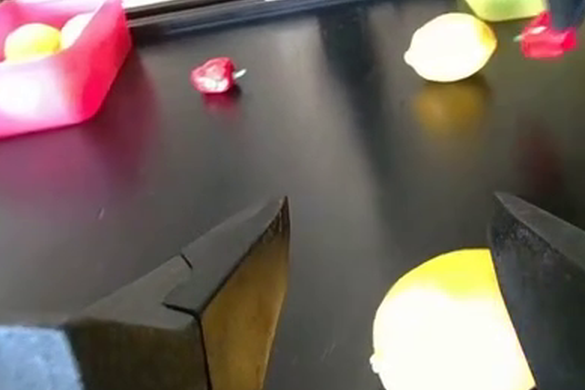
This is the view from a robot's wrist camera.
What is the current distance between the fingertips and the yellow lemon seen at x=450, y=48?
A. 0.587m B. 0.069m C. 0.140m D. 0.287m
D.
